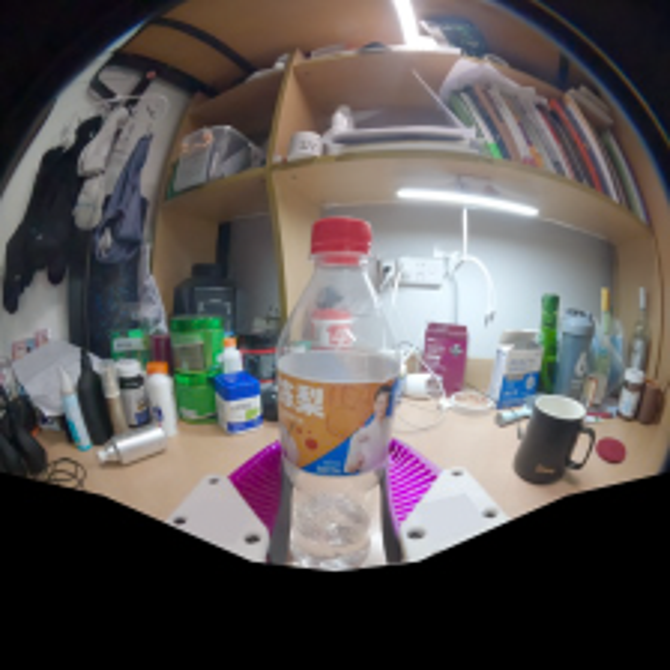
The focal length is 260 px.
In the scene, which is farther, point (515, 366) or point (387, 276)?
point (387, 276)

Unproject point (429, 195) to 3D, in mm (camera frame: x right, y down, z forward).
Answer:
(176, -261, 424)

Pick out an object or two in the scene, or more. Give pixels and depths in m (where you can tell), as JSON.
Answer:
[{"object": "wooden desk", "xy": [480, 456], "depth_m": 0.312}, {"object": "white cup", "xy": [417, 393], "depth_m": 0.551}, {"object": "clear plastic water bottle", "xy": [339, 375]}, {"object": "green can", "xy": [198, 366], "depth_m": 0.377}, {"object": "black mug", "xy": [554, 441]}, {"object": "glass jar", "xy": [629, 396]}]

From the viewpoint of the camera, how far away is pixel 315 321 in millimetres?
90

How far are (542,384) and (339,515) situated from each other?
23.82 inches

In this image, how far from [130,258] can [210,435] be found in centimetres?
44.5

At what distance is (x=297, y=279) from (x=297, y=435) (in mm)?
522

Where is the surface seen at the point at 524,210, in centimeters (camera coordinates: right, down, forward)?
(38.6, -25.1, 38.2)

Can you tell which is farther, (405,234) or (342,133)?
(405,234)

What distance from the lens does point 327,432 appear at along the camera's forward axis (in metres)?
0.09

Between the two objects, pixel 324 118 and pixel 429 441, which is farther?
pixel 324 118

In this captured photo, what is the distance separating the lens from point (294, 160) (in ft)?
1.32

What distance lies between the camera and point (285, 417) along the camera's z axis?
97mm

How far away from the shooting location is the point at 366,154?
0.36m

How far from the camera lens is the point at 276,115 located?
39.9 cm

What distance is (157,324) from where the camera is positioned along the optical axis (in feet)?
1.70

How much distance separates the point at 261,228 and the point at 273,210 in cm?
41.6

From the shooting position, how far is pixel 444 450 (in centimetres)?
34.2
